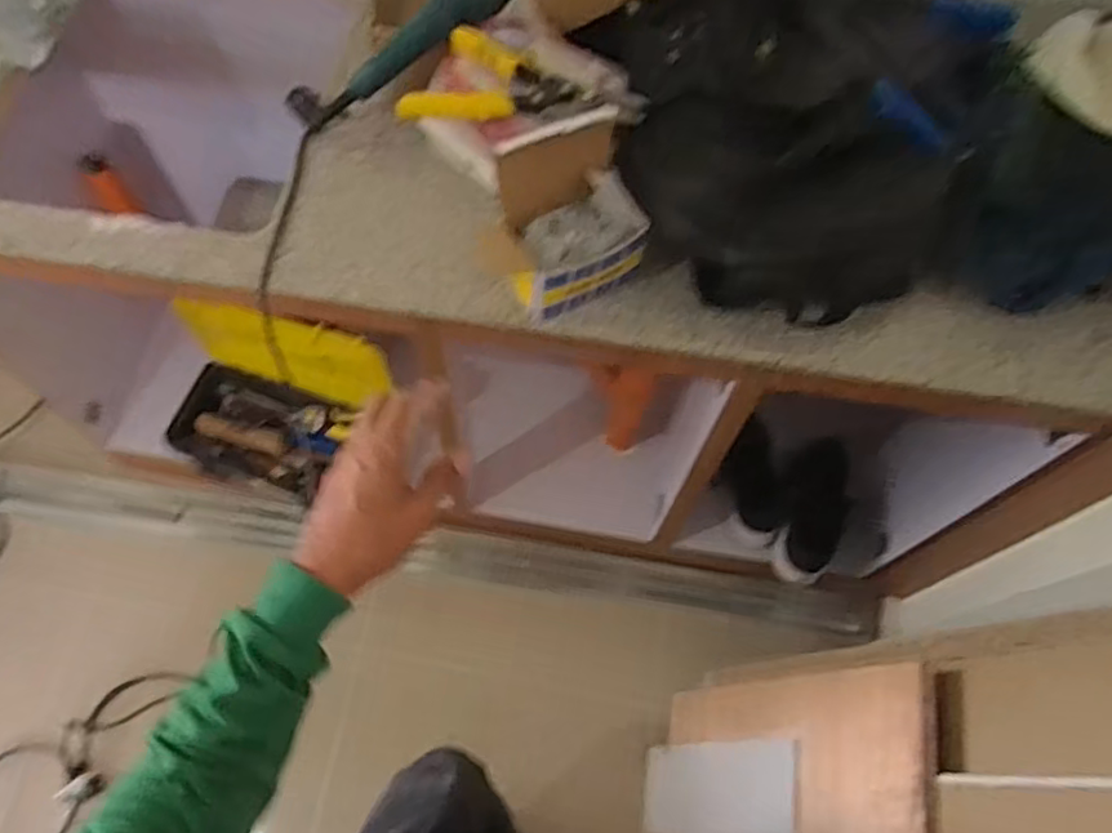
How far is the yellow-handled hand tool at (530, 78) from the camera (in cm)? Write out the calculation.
Edges: (396, 105), (643, 105)
Actual size across the view ~ 24.6 cm
Size in pixels = 643 - 396 = 247 px
Focal length ~ 740 px
Distance = focal length * actual size / size in pixels = 740 * 24.6 / 247 = 73.7 cm
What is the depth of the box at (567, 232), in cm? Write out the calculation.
Edges: (530, 144), (579, 305)
Actual size across the view ~ 17.0 cm
Size in pixels = sqrt((579 - 530)**2 + (305 - 144)**2) = 168 px
Distance = focal length * actual size / size in pixels = 740 * 17.0 / 168 = 74.9 cm
